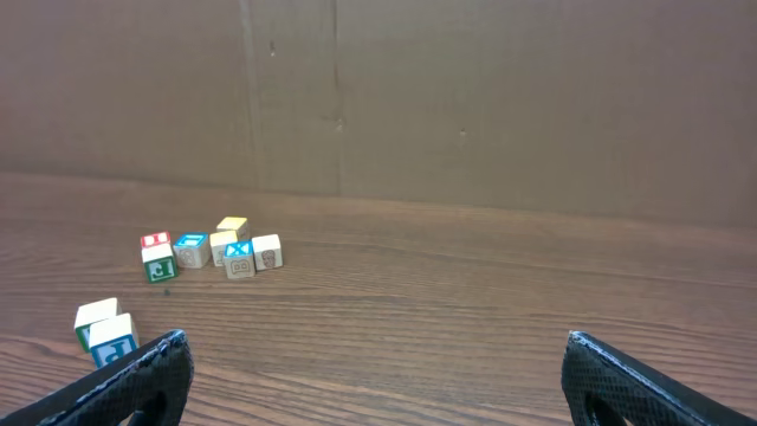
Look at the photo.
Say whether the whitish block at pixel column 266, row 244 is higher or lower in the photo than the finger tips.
Higher.
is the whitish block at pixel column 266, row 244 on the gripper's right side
No.
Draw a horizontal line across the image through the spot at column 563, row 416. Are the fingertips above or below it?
Above.
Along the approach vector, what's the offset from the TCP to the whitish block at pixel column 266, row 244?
About 31.7 centimetres.
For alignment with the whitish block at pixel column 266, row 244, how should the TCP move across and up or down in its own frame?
Left 12.8 centimetres; down 14.9 centimetres.
